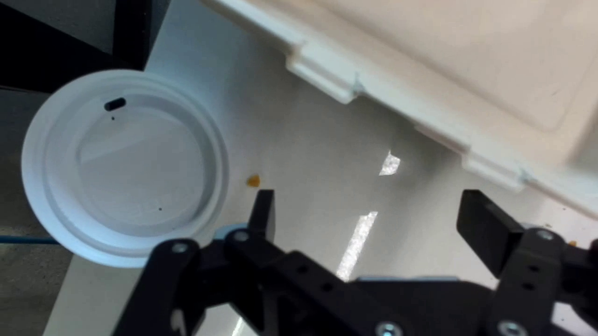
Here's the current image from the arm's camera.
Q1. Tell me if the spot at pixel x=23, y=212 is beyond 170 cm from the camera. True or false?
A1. false

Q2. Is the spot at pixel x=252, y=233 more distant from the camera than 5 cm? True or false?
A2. true

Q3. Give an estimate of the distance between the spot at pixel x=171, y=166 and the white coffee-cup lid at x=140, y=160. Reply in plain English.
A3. roughly 1.5 cm

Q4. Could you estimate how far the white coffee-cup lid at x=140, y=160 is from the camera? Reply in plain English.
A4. Estimated at 17.7 cm.

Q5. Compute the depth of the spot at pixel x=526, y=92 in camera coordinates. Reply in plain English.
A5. Somewhere near 19.2 cm.

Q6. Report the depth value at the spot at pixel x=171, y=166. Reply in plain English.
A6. The spot at pixel x=171, y=166 sits about 17.9 cm away.

